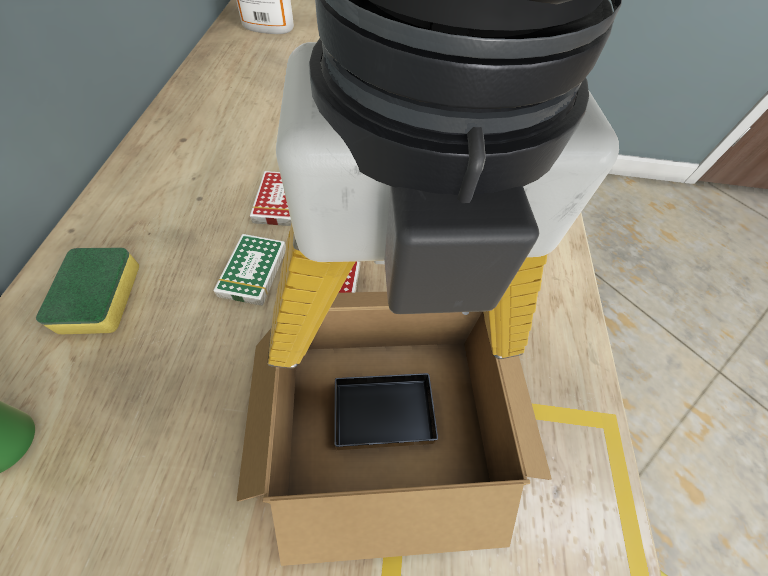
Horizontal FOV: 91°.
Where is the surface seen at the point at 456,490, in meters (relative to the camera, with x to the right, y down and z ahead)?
(0.052, 0.144, 0.268)

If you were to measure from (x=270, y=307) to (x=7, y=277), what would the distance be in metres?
0.307

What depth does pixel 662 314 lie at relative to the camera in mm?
1381

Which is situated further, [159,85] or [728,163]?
[728,163]

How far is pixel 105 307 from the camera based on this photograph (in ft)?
1.287

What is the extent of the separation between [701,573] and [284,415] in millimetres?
1272

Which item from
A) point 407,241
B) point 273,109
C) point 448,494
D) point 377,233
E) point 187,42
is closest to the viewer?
point 407,241

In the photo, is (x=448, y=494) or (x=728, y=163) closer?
(x=448, y=494)

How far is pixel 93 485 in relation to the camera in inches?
13.14

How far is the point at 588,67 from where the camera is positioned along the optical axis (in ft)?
0.244

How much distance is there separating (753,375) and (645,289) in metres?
0.417

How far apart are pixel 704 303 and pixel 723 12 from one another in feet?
3.223

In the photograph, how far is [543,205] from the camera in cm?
10.3

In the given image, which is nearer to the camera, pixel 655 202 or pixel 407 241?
pixel 407 241

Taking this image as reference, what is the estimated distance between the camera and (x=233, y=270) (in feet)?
1.453

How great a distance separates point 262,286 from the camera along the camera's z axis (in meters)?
0.433

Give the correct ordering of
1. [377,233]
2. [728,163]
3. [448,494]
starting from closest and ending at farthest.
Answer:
[377,233], [448,494], [728,163]

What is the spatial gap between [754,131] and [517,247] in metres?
2.189

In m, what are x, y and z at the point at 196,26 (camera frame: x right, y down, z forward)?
(-0.367, -0.511, 0.736)

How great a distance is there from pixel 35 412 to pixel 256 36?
29.53 inches

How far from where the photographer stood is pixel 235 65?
703 mm

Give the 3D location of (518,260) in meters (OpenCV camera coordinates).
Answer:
(0.031, -0.006, 0.088)

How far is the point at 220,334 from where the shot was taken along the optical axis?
41.6 cm
